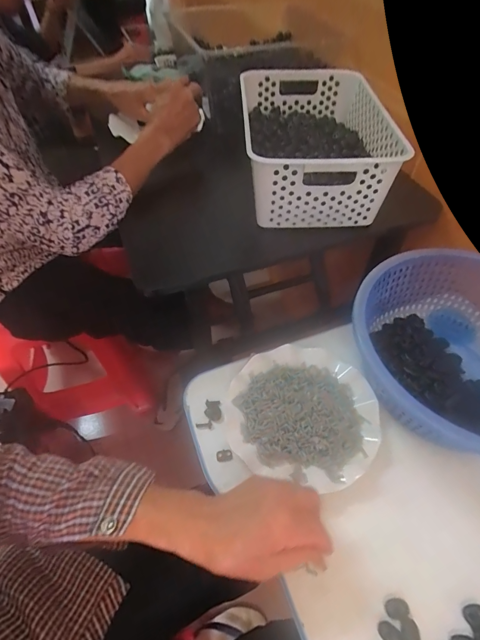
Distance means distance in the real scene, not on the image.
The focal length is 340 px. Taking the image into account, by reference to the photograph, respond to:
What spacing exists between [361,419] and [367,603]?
0.593ft

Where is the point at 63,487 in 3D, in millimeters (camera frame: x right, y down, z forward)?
(-162, 154, 313)

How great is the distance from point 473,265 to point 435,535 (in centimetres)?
35.1

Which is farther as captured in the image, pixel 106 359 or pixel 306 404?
pixel 106 359

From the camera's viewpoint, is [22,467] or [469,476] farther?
[469,476]

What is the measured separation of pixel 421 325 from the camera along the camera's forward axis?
1.698ft

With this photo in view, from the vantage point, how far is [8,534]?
0.996ft

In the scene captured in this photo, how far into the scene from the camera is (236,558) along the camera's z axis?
0.284 metres

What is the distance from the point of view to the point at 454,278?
49.3cm

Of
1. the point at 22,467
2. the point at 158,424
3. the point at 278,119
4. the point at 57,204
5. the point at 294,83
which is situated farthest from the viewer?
the point at 158,424

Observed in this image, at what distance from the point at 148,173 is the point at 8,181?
0.234m

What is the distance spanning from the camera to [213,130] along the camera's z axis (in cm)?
71.4

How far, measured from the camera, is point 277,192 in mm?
458

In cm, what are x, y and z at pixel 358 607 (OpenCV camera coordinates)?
(11.4, 27.7, 33.0)

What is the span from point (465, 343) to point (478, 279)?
9.5 centimetres

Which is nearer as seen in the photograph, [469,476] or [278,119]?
[469,476]

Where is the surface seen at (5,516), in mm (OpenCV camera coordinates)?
(-207, 173, 302)

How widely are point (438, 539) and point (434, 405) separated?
0.141 m

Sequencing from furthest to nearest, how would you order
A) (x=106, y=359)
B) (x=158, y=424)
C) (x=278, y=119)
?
1. (x=158, y=424)
2. (x=106, y=359)
3. (x=278, y=119)

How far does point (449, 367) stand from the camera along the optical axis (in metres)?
0.460

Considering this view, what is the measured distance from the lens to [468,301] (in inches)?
20.04

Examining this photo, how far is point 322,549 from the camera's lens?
12.05 inches

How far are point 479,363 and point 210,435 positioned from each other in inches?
15.16
